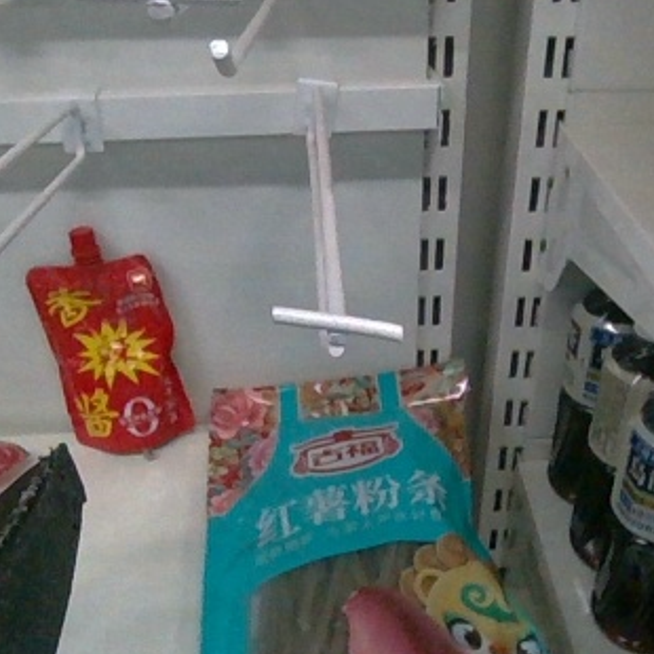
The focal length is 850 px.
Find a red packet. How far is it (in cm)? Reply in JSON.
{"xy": [102, 309], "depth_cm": 60.7}
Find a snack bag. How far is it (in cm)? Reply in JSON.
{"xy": [368, 652], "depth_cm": 43.2}
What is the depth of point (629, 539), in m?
0.51
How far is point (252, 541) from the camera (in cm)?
53.6
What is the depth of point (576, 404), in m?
0.63
